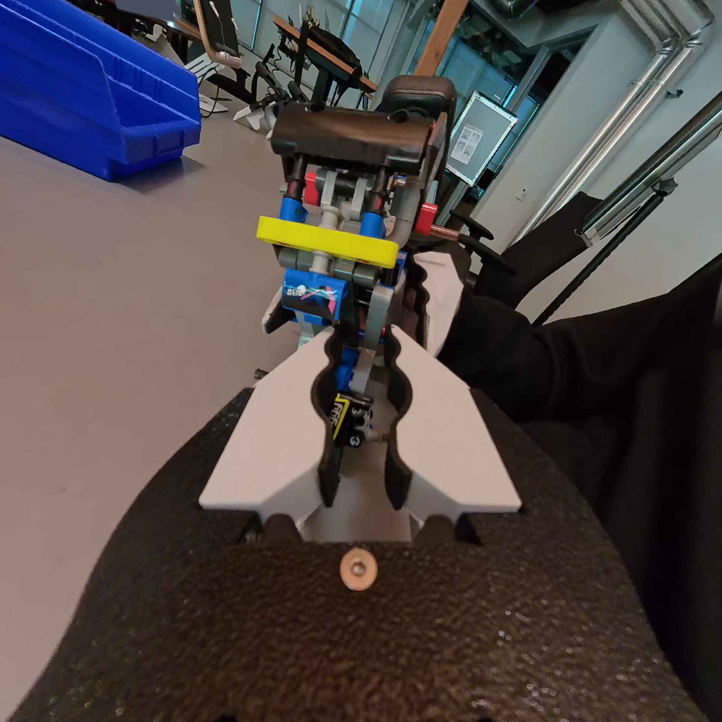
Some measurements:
> How far away does the brick-built model located at (336, 242) sit from the point where this was shot (m)? Round it. Reply in plain English.
0.11 metres, roughly.
> Based on this photo, what's the distance between pixel (614, 408) and pixel (404, 91) (m)? Round it. Reply in plain English.
Close to 0.34 metres.
> Let me know whether pixel (633, 402) is farther from the camera than 0.48 metres. Return a boolean.
False
> Camera-to-pixel (113, 482) range (m)? Round it. Reply in plain English.
About 0.14 metres from the camera.
> Does pixel (614, 408) lie farther from the camera than pixel (597, 272)? Return a boolean.
False
> Is it pixel (404, 91) or pixel (51, 240) that's closer to the camera? Reply in plain English.
That would be pixel (404, 91).
> Give me the range from the camera to pixel (43, 64). I need it in m. Round it. Reply in plain English.
Depth: 0.25 metres.
